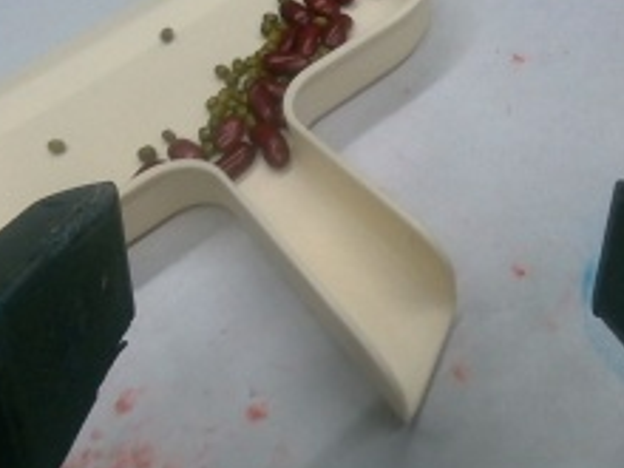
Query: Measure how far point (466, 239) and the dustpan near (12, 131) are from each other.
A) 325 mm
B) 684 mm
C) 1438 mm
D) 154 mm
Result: D) 154 mm
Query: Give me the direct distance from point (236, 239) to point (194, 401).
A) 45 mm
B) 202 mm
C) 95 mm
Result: A) 45 mm
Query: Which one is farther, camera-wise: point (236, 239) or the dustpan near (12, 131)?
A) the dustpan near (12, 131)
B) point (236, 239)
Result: A) the dustpan near (12, 131)
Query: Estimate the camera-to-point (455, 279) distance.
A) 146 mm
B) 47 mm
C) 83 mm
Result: A) 146 mm
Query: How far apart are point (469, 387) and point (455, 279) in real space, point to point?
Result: 27 mm
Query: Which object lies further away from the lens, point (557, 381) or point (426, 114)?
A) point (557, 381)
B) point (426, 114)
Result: B) point (426, 114)
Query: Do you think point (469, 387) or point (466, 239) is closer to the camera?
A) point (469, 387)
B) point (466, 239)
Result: A) point (469, 387)
